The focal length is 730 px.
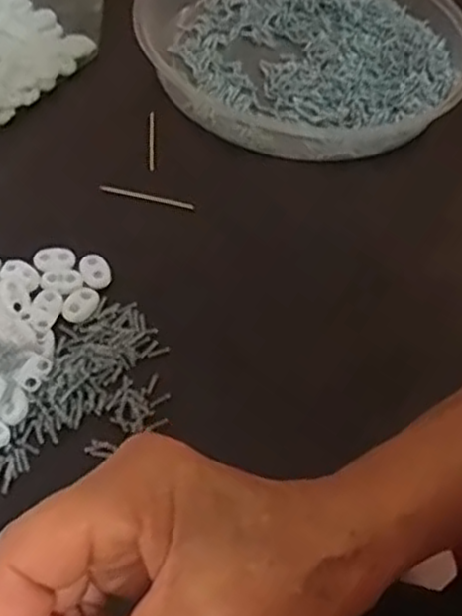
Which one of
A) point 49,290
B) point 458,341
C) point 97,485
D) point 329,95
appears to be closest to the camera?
point 97,485

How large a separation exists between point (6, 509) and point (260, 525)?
6.62 inches

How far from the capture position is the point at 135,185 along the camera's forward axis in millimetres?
451

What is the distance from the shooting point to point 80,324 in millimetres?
382

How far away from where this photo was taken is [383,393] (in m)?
0.438

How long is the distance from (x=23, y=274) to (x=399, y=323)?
0.708 feet

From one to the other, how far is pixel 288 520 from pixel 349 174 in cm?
30.0

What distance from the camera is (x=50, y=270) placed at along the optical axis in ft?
1.309

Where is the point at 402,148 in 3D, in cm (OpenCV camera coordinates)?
(10.8, -10.1, 47.1)

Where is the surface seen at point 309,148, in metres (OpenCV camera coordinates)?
(0.050, -0.102, 0.476)

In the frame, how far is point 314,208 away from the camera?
43.6 cm

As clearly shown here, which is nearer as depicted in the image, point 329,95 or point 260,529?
point 260,529

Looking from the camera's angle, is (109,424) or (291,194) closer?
(109,424)

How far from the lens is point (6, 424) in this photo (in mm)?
334

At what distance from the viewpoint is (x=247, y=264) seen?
43.8 centimetres

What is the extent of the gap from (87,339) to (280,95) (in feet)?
0.791

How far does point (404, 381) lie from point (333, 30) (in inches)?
11.24

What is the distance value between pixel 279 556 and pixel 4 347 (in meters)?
0.211

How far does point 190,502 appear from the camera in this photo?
0.188 metres

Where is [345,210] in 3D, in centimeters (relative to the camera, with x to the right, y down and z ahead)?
(6.8, -5.7, 43.7)

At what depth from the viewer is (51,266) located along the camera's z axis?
0.401 meters

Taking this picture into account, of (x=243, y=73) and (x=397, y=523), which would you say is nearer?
(x=397, y=523)

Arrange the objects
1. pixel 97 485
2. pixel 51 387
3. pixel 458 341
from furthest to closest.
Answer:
pixel 458 341, pixel 51 387, pixel 97 485
